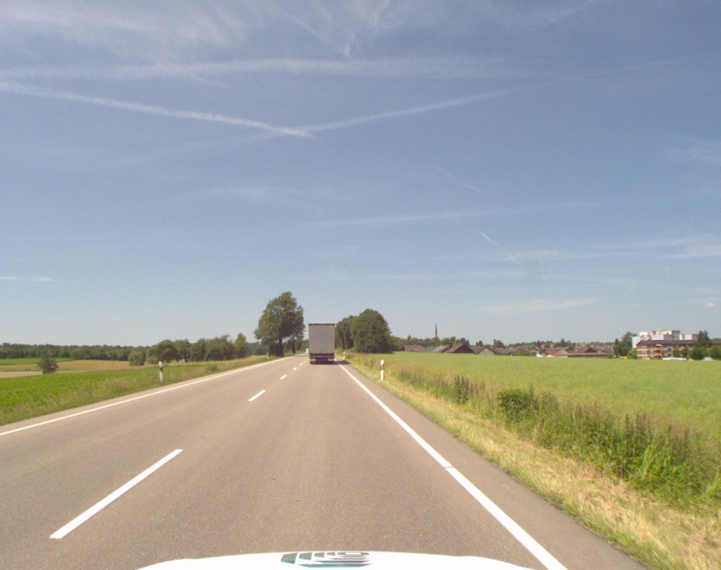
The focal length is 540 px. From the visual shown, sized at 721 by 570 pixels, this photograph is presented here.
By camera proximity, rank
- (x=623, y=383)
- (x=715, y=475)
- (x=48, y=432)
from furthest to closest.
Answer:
(x=623, y=383)
(x=48, y=432)
(x=715, y=475)

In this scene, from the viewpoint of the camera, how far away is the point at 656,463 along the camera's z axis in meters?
7.40

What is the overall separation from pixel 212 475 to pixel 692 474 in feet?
20.8

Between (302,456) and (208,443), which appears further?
(208,443)

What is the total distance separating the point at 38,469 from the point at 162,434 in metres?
2.97

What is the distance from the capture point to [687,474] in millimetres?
7017

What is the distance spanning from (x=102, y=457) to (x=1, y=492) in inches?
77.1

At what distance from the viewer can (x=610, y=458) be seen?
810cm

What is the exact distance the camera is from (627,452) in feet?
25.8

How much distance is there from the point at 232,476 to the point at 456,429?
15.4 ft

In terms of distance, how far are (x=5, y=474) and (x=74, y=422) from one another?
528cm

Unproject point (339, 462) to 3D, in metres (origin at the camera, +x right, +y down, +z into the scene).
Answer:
(-0.31, 2.36, 7.03)

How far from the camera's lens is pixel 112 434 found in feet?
31.1

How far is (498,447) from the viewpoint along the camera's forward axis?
26.4 ft

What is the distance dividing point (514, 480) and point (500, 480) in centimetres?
16

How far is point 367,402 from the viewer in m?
15.2

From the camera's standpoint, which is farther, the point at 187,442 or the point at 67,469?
the point at 187,442

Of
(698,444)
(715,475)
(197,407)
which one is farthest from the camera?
(197,407)

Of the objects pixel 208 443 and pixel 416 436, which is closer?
pixel 208 443

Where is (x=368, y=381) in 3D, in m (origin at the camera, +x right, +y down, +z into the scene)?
(0.32, 4.48, 24.89)

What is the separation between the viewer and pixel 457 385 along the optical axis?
55.4 ft

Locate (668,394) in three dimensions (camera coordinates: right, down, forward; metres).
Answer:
(8.67, 3.13, 15.90)

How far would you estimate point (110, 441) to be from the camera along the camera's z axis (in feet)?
28.7
